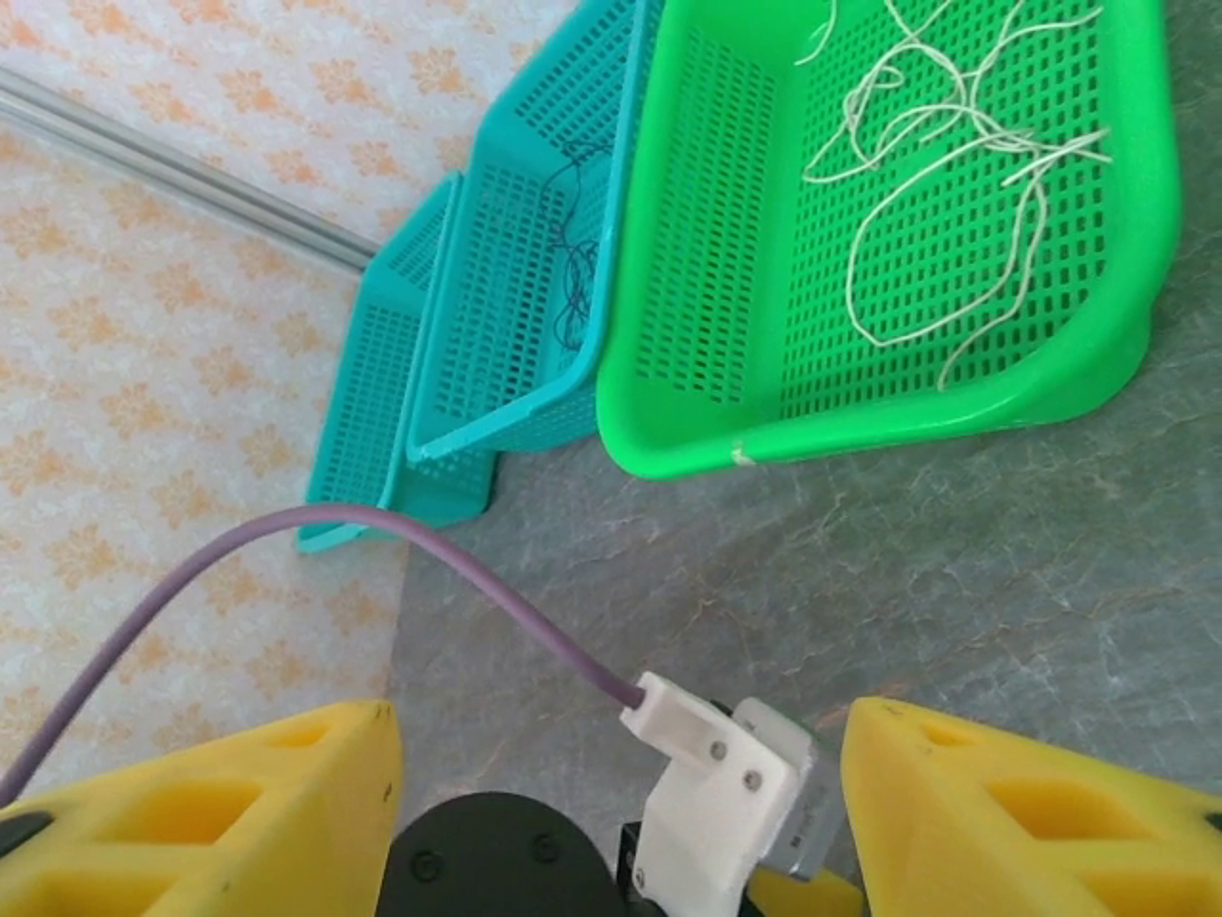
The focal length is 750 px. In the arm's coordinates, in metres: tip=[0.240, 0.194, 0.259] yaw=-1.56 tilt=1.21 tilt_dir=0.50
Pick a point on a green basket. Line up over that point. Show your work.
Green basket: at (736, 362)
Spot straight below the gripper: right of the image
Offset right in the image: about -0.160 m
Offset up in the image: about 0.248 m
Image right, in the arm's axes = (cos(yaw), sin(yaw)) = (cos(-1.56), sin(-1.56)) = (0.011, -1.000)
Image up, in the arm's axes = (-sin(yaw), cos(yaw)) = (1.000, 0.011)
Move = offset right * image right + offset up * image up = -0.160 * (0.011, -1.000) + 0.248 * (1.000, 0.011) = (0.246, 0.163) m
New position = tip + move = (0.240, 0.194) + (0.246, 0.163) = (0.486, 0.357) m
Length of the move = sqrt(0.246^2 + 0.163^2) = 0.295 m
Lined up to begin with (within 0.02 m)? 0.295 >= 0.02, so no
